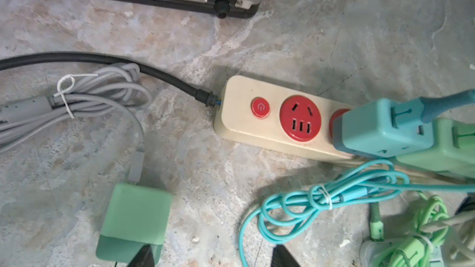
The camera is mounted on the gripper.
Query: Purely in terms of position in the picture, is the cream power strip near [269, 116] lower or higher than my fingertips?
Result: Higher
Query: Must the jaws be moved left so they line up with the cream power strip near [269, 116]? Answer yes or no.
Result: No
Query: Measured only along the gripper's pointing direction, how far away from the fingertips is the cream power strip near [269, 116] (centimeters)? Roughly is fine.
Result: 11 centimeters
